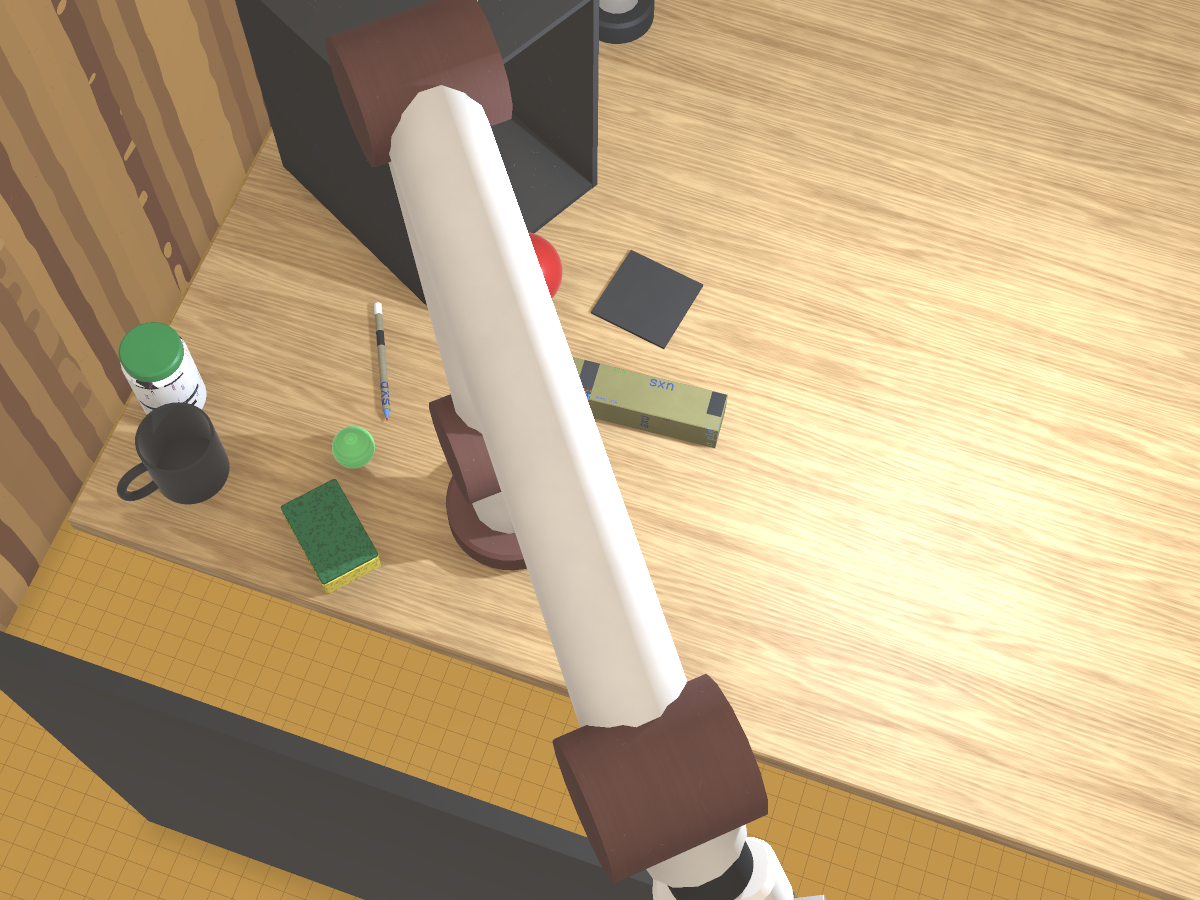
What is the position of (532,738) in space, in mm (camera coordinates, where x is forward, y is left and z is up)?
(2257, 93, -399)

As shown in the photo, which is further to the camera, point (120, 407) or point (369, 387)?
point (120, 407)

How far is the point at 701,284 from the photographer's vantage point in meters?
1.765

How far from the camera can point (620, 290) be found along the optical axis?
1.761 m

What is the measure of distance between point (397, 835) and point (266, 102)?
2.523 ft

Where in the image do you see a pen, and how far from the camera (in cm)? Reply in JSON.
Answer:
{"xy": [382, 359], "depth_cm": 171.9}

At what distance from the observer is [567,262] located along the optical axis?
178.0cm

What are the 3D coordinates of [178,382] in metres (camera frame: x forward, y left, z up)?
(1.622, 0.419, 0.067)

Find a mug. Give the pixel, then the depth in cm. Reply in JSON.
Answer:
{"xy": [177, 449], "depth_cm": 167.8}

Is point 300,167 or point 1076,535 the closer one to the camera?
point 1076,535

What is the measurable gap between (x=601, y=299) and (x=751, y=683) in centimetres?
44.9

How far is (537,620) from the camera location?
160.7 cm

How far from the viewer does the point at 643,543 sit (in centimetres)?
164.2

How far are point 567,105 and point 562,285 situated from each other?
191 millimetres

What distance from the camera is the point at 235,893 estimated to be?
216.6 cm

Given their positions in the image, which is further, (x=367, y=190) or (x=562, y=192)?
(x=562, y=192)

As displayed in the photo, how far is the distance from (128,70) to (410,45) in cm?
114.9

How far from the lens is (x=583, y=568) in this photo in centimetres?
104.9

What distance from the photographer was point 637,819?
3.266 ft
